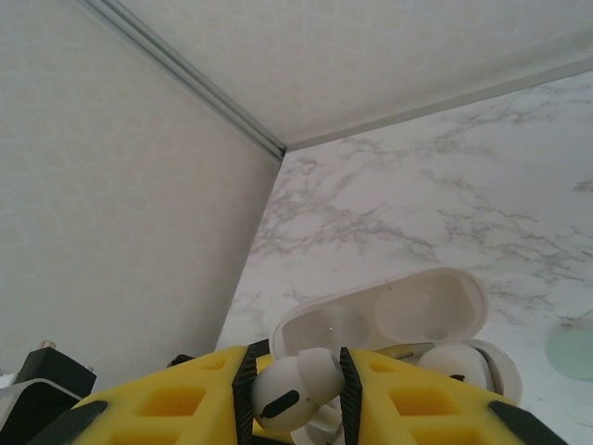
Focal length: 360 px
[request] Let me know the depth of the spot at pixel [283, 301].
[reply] roughly 24.7 in
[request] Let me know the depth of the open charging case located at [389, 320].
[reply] roughly 3.7 in
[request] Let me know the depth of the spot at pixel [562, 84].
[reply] roughly 18.3 in
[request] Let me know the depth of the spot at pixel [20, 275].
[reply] roughly 20.7 in
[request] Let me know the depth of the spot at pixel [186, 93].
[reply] roughly 29.3 in
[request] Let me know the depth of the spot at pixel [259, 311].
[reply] roughly 25.7 in
